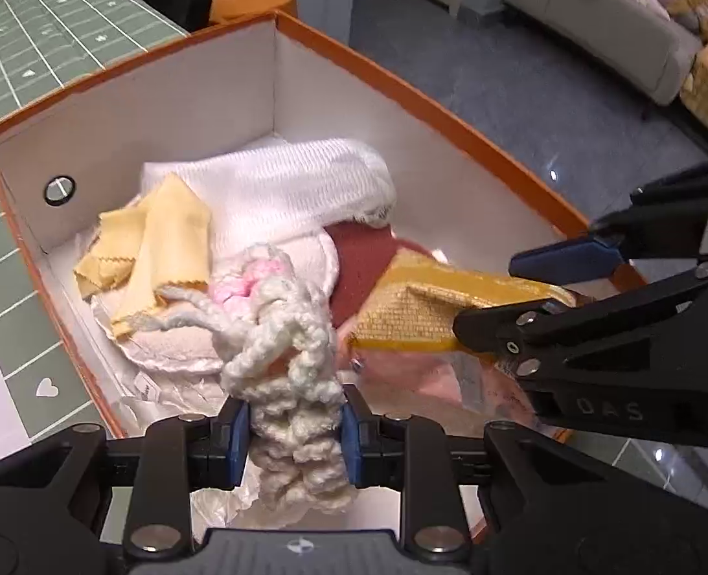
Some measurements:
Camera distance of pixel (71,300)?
about 0.273 metres
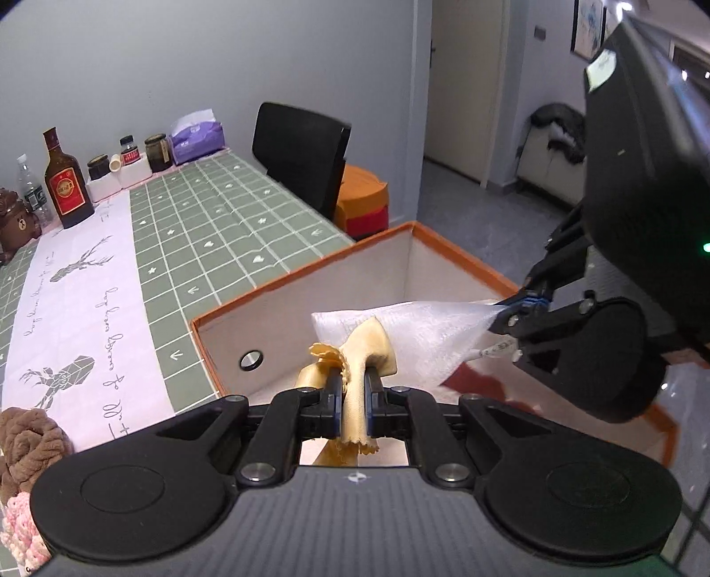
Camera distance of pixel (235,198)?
about 0.582 metres
